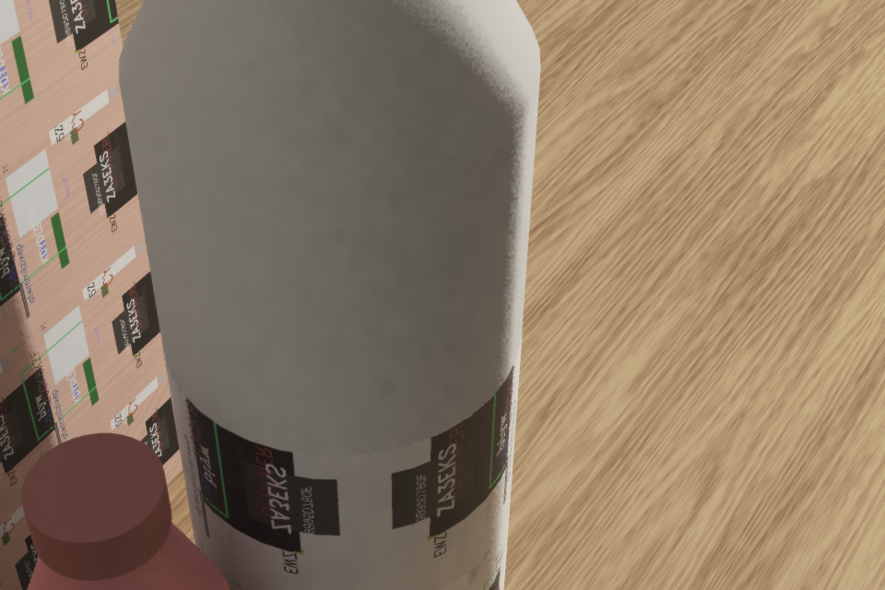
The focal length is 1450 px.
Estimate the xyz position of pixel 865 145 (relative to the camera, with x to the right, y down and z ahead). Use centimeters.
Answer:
(19.5, -6.9, 67.1)

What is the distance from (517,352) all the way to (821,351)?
0.845 ft

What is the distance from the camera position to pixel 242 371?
313mm

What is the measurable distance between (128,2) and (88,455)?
1.585 feet

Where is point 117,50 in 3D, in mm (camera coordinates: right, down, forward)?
(-90, -68, 403)

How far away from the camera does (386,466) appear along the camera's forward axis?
0.330 m

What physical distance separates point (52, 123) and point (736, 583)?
26.8 centimetres

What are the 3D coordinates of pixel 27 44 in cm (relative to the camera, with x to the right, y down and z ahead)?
(-10.6, -6.4, 37.1)

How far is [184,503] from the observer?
0.512 m

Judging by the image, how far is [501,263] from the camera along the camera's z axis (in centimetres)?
31.3

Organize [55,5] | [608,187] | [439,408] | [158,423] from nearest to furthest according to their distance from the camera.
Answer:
[439,408] < [55,5] < [158,423] < [608,187]

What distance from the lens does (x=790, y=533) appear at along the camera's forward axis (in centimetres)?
50.6

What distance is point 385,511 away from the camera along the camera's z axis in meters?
0.341

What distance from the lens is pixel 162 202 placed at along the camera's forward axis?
296 millimetres

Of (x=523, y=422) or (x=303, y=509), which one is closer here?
(x=303, y=509)

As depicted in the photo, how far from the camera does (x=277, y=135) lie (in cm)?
27.1

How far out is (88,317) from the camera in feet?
1.436

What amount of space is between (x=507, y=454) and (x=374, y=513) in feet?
0.147

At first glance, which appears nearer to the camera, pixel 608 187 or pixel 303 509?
pixel 303 509

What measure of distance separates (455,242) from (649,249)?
0.332m

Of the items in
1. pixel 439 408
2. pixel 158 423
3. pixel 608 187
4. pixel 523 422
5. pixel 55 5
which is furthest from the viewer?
pixel 608 187

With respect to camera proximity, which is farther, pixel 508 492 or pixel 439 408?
pixel 508 492

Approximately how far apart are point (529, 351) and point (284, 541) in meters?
0.234
